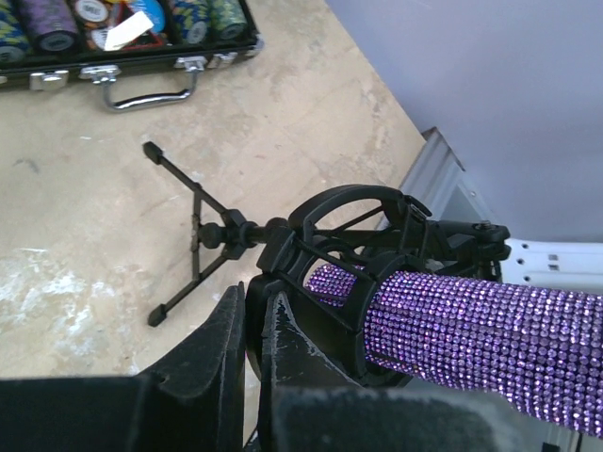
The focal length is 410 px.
[request] Guess how far the spot at pixel (140, 217) is from the lens. Roughly is fine.
[reply] 39 cm.
[request] Estimate the distance between the camera and the spot at pixel (594, 129). Roughly is fine.
[reply] Looks like 58 cm.
[request] The spot at pixel (333, 175) is how far from the camera? Roughly is fine.
[reply] It's about 56 cm away.
[request] Which is at a greater distance from the camera, the spot at pixel (68, 135) or the spot at pixel (545, 188)?
[reply] The farther one is the spot at pixel (545, 188).
[request] Find out if the spot at pixel (442, 105) is farther than 150 cm from the camera
Return a boolean.
[reply] False
